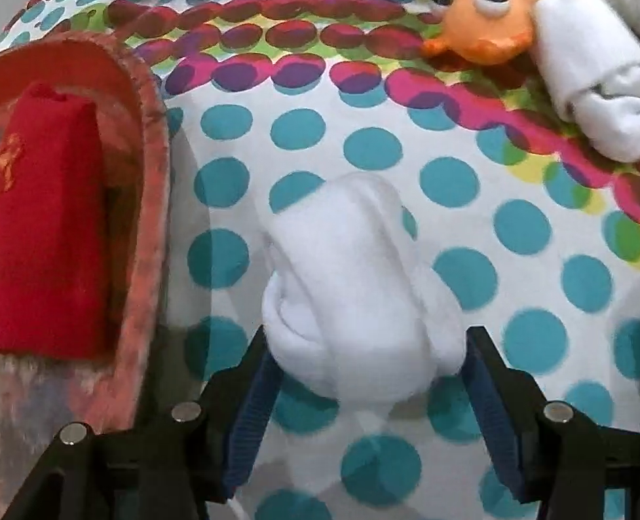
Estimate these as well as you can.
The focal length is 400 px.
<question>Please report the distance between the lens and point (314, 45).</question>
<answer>19.2 cm or so.</answer>
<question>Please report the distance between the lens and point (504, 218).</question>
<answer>14.0 cm or so.</answer>
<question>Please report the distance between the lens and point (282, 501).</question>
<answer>10.9 cm or so.</answer>
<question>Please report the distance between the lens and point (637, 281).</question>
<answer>12.3 cm or so.</answer>
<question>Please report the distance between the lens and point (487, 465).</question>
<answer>10.7 cm or so.</answer>
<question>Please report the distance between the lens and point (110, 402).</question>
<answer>8.8 cm or so.</answer>
